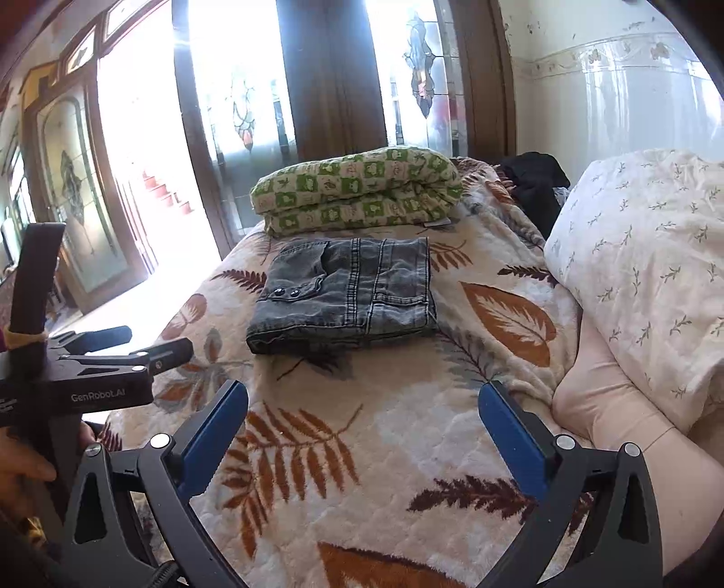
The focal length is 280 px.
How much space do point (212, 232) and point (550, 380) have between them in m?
1.696

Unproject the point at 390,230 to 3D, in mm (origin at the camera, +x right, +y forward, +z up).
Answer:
(65, 575, 152)

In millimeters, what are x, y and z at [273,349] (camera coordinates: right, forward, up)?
(-105, 323, -57)

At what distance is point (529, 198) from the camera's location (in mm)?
461

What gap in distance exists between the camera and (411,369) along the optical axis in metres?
0.294

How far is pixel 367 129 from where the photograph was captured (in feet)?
3.376

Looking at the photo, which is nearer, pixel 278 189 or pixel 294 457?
pixel 294 457

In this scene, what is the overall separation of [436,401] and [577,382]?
6.53 inches

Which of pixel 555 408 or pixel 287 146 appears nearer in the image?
pixel 555 408

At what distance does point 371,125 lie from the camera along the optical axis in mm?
1017

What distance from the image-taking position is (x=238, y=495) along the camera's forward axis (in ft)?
0.615

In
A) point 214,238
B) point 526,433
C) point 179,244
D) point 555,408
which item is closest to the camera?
point 526,433

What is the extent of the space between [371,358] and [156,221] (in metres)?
2.232

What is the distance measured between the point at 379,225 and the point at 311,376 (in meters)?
0.395

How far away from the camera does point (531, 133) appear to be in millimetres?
848

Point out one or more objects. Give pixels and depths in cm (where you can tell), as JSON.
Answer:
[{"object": "floral pillow", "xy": [642, 271]}, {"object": "folded green-and-white quilt", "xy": [357, 190], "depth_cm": 54.5}, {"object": "leaf-patterned bedspread", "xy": [407, 429], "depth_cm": 23.7}]

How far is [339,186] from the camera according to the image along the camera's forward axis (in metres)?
0.530

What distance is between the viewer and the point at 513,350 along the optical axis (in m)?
0.293
